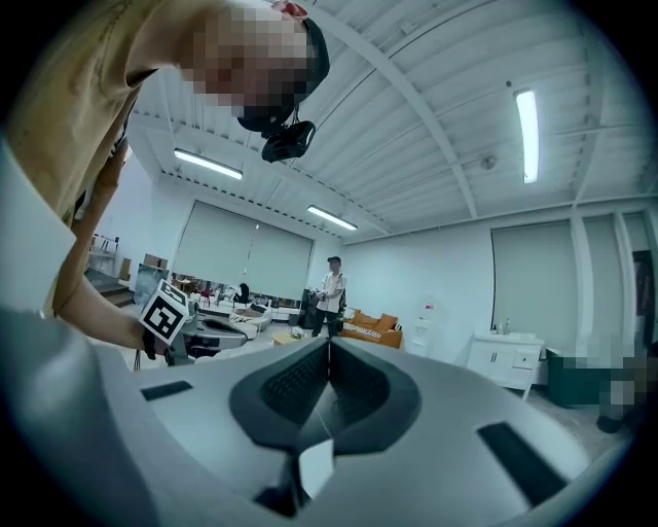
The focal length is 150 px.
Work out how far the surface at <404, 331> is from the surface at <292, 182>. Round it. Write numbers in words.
Three hundred forty-three centimetres.
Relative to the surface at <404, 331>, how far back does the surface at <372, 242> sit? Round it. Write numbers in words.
One hundred thirty centimetres.
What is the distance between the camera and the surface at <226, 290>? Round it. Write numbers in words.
Three hundred twenty-five centimetres.
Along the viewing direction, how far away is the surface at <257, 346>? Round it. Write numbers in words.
Two hundred eighteen centimetres.
